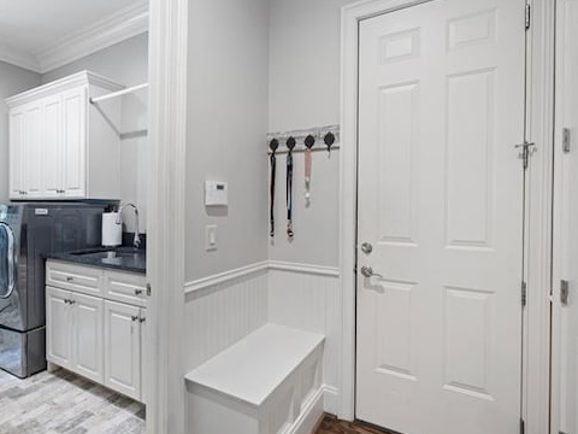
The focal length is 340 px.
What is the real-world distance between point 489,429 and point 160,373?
1572 mm

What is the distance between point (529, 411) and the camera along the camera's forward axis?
1626 millimetres

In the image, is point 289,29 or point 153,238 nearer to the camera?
point 153,238

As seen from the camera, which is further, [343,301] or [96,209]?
[96,209]

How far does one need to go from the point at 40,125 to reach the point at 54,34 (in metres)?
0.87

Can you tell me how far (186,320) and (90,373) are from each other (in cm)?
117

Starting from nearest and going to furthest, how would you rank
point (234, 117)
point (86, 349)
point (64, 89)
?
1. point (234, 117)
2. point (86, 349)
3. point (64, 89)

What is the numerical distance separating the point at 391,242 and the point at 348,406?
0.96m

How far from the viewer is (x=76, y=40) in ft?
10.2

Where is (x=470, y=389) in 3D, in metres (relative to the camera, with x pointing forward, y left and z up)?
(1.75, -0.89, -0.84)

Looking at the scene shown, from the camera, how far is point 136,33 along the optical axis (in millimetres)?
2851

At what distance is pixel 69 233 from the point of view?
105 inches

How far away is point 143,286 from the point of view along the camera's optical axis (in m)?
2.00

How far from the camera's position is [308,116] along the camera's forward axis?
2060 millimetres

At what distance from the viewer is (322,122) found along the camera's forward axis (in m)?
2.02

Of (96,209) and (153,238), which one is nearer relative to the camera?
(153,238)

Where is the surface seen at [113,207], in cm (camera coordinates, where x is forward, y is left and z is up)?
(305, 159, 8)

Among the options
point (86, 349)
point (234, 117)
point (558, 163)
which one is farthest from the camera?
point (86, 349)

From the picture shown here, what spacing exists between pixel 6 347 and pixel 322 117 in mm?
2798

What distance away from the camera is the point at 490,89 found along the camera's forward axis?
5.42 feet

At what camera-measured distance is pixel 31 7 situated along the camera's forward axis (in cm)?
265

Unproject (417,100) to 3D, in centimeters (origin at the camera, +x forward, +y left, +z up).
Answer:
(180, -66, 61)

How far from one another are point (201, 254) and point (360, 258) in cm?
88
